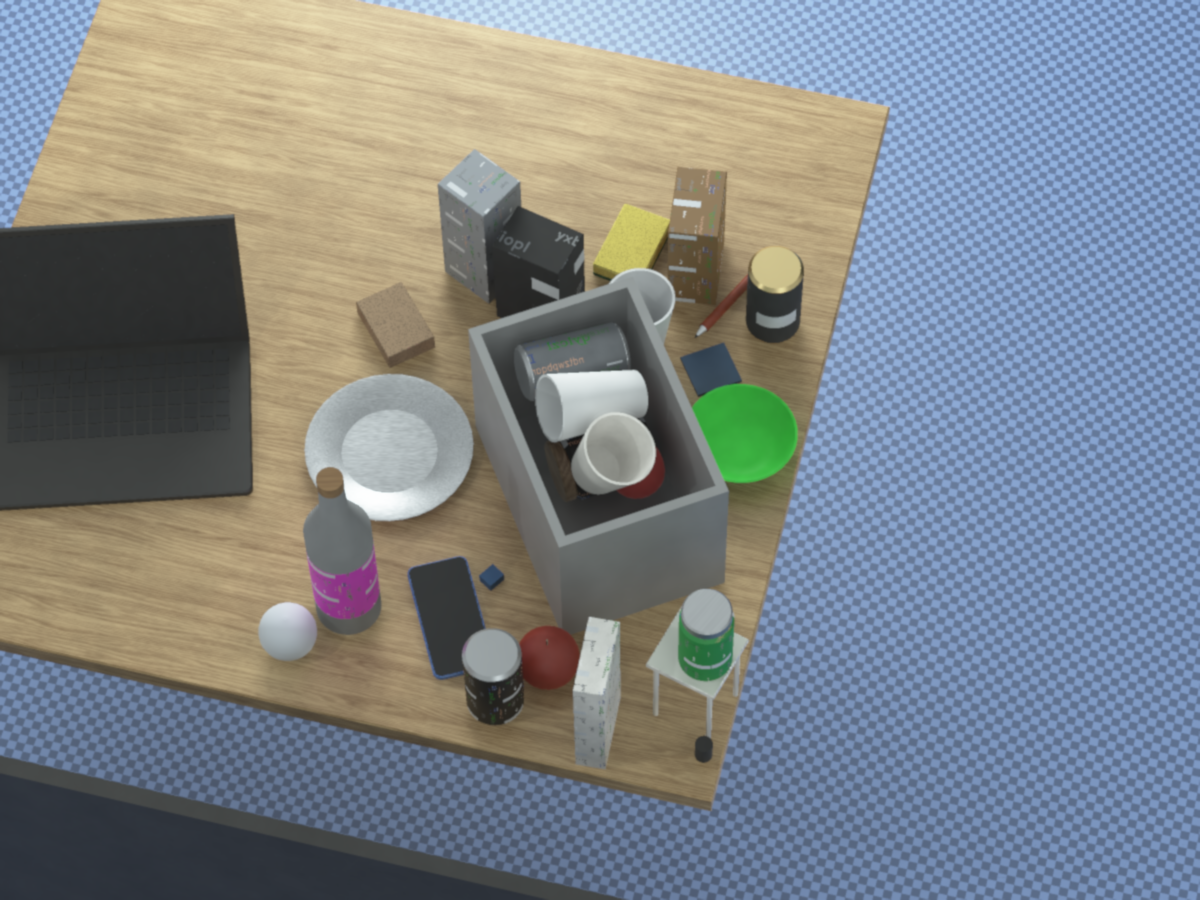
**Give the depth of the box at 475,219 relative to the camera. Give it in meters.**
4.25

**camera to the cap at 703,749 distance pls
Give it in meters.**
4.07

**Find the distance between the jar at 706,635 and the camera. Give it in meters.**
3.89

